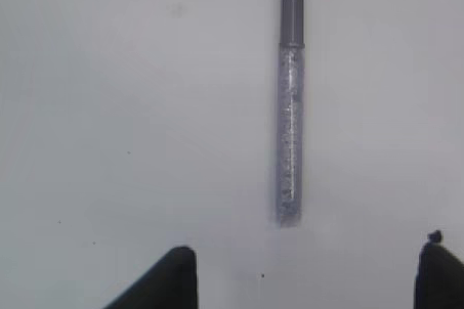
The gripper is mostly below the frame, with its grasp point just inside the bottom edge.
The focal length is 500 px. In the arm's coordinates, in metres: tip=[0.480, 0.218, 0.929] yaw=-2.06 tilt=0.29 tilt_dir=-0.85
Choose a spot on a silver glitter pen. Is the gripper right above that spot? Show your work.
Silver glitter pen: at (291, 43)
Where the gripper would land: (273, 185)
Offset right in the picture ≈ 0.009 m
Offset up in the picture ≈ 0.076 m
Picture right, in the arm's axes = (cos(yaw), sin(yaw)) = (cos(-2.06), sin(-2.06)) = (-0.470, -0.883)
Picture up, in the arm's axes = (-sin(yaw), cos(yaw)) = (0.883, -0.470)
Move = offset right · picture right + offset up · picture up = 0.009 · (-0.470, -0.883) + 0.076 · (0.883, -0.470) = (0.063, -0.044) m
New position = tip + move = (0.480, 0.218) + (0.063, -0.044) = (0.543, 0.174) m
Distance to move = √(0.063² + (-0.044)²) = 0.077 m
Lined up (within 0.02 m)? 0.077 ≥ 0.02, so no
